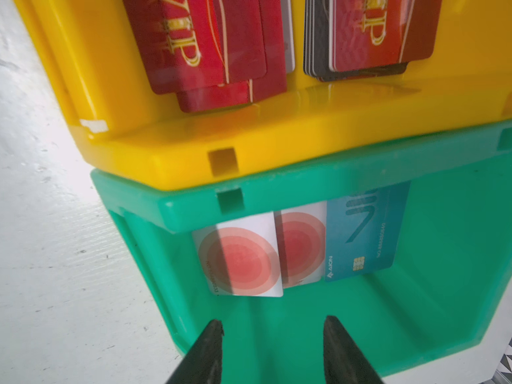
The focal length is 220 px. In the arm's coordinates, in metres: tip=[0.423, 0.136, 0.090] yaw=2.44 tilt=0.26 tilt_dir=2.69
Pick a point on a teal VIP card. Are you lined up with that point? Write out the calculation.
Teal VIP card: pixel (364, 218)
Where the gripper would land: (236, 260)
Offset right in the image ≈ 0.084 m
Offset up in the image ≈ 0.021 m
Image right, in the arm's axes = (cos(yaw), sin(yaw)) = (cos(2.44), sin(2.44)) = (-0.764, 0.645)
Image up, in the arm's axes = (-sin(yaw), cos(yaw)) = (-0.645, -0.764)
Move = offset right × image right + offset up × image up = 0.084 × (-0.764, 0.645) + 0.021 × (-0.645, -0.764) = (-0.078, 0.038) m
Goal = tip + move = (0.423, 0.136) + (-0.078, 0.038) = (0.345, 0.174) m
Distance to move = √((-0.078)² + 0.038²) = 0.087 m
Lined up (within 0.02 m)? 0.087 ≥ 0.02, so no
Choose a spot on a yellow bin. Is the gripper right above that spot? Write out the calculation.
Yellow bin: pixel (488, 77)
Where the gripper would land: (236, 260)
Offset right in the image ≈ 0.087 m
Offset up in the image ≈ 0.093 m
Image right, in the arm's axes = (cos(yaw), sin(yaw)) = (cos(2.44), sin(2.44)) = (-0.764, 0.645)
Image up, in the arm's axes = (-sin(yaw), cos(yaw)) = (-0.645, -0.764)
Move = offset right × image right + offset up × image up = 0.087 × (-0.764, 0.645) + 0.093 × (-0.645, -0.764) = (-0.126, -0.015) m
Goal = tip + move = (0.423, 0.136) + (-0.126, -0.015) = (0.297, 0.121) m
Distance to move = √((-0.126)² + (-0.015)²) = 0.127 m
Lined up (within 0.02 m)? 0.127 ≥ 0.02, so no
